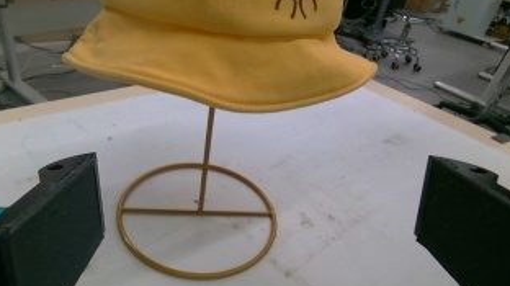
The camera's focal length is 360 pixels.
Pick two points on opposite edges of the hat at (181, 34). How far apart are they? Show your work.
Physical size ≈ 15.5 cm
Endpoints: (82, 34), (332, 34)
Size in pixels = 332 - 82 = 250 px
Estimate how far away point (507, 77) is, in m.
2.063
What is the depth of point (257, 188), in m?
0.403
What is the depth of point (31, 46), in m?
2.270
